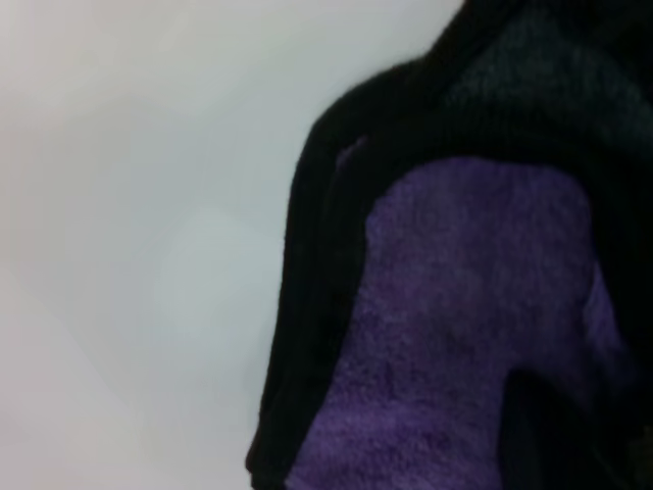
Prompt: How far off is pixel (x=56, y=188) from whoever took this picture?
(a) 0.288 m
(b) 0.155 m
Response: b

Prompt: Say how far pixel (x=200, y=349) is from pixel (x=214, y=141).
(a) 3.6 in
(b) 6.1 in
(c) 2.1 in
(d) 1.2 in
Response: c

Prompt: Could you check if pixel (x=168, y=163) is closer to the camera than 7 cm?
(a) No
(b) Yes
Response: a

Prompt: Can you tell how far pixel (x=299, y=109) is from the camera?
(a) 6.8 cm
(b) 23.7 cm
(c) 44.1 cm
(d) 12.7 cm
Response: d

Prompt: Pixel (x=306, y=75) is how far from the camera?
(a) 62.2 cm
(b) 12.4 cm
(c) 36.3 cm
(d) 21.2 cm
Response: b

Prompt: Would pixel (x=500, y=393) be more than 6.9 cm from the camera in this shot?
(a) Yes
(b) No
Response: a

